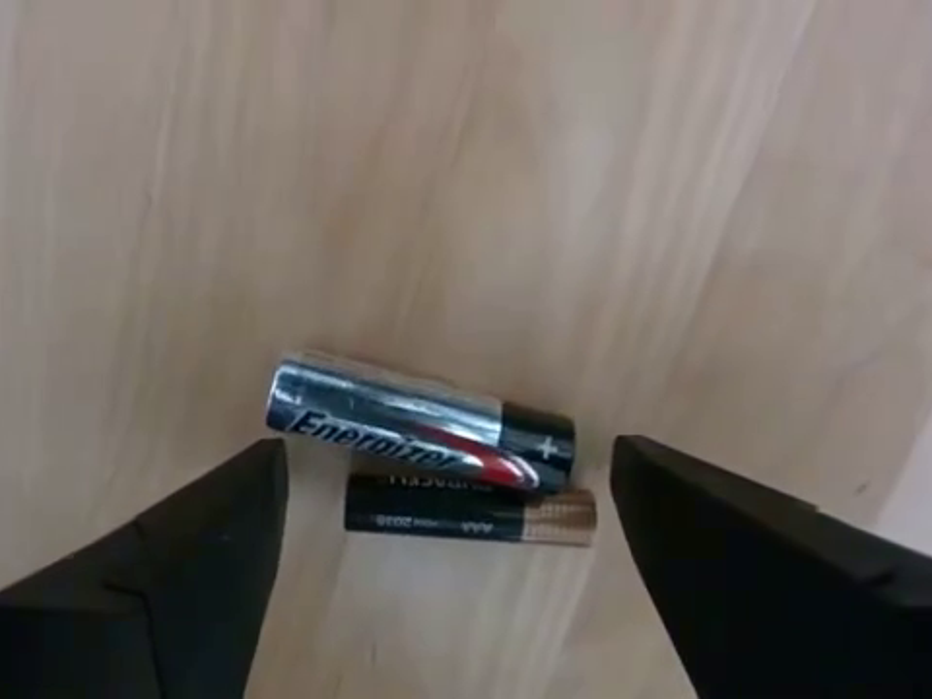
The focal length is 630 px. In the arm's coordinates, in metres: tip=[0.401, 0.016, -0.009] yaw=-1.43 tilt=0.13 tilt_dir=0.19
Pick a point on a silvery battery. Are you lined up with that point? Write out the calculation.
Silvery battery: at (342, 400)
Where the gripper would land: (450, 460)
Offset right in the image ~ -0.017 m
Offset up in the image ~ 0.016 m
Image right, in the arm's axes = (cos(yaw), sin(yaw)) = (cos(-1.43), sin(-1.43)) = (0.140, -0.990)
Image up, in the arm's axes = (-sin(yaw), cos(yaw)) = (0.990, 0.140)
Move = offset right * image right + offset up * image up = -0.017 * (0.140, -0.990) + 0.016 * (0.990, 0.140) = (0.013, 0.019) m
Target = tip + move = (0.401, 0.016) + (0.013, 0.019) = (0.414, 0.035) m
Distance to move = sqrt(0.013**2 + 0.019**2) = 0.023 m
Lined up (within 0.02 m)? 0.023 >= 0.02, so no
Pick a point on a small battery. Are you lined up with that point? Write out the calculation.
Small battery: at (420, 505)
Where the gripper would land: (450, 460)
Offset right in the image ~ -0.005 m
Offset up in the image ~ -0.002 m
Image right, in the arm's axes = (cos(yaw), sin(yaw)) = (cos(-1.43), sin(-1.43)) = (0.140, -0.990)
Image up, in the arm's axes = (-sin(yaw), cos(yaw)) = (0.990, 0.140)
Move = offset right * image right + offset up * image up = -0.005 * (0.140, -0.990) + (-0.002) * (0.990, 0.140) = (-0.003, 0.005) m
Target = tip + move = (0.401, 0.016) + (-0.003, 0.005) = (0.398, 0.021) m
Distance to move = sqrt((-0.003)**2 + 0.005**2) = 0.006 m
Lined up (within 0.02 m)? 0.006 < 0.02, so yes
